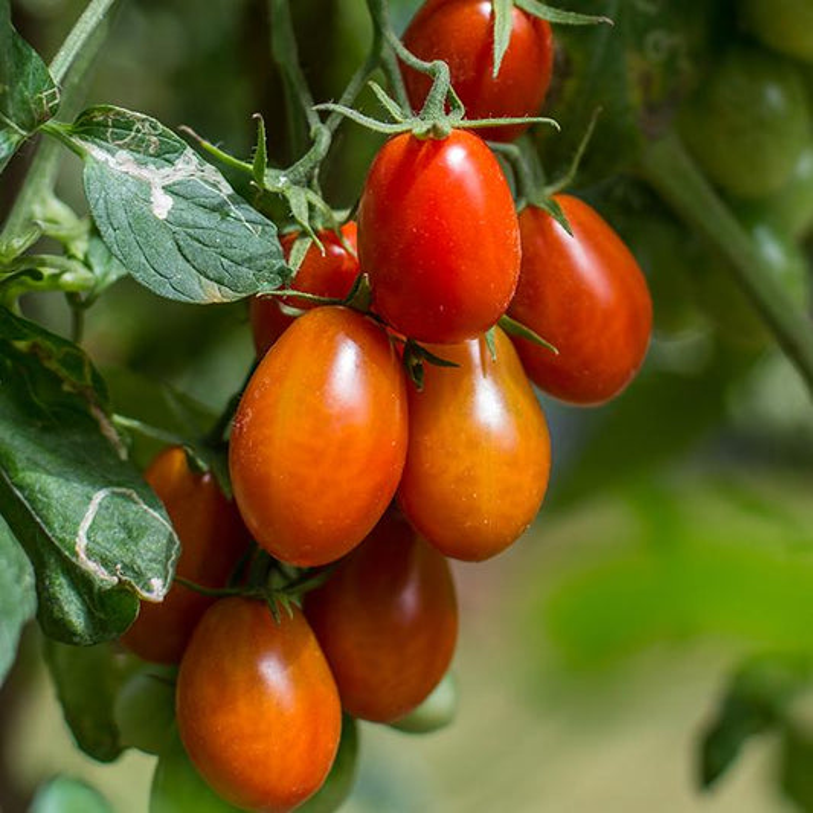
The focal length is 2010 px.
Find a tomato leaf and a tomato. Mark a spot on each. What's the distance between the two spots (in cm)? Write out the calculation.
Tomato leaf: pixel (173, 212), depth ≈ 32.7 cm
Tomato: pixel (321, 437), depth ≈ 31.4 cm
Gap across the image ≈ 4.4 cm
Depth gap = 32.7 - 31.4 = 1.3 cm
Distance = √(gap across the image² + depth gap²) = √(4.4² + 1.3²) = 4.6 cm
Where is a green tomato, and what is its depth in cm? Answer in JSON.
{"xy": [749, 122], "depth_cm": 46.2}
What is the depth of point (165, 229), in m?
0.326
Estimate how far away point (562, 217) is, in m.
0.349
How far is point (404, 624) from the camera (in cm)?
36.1
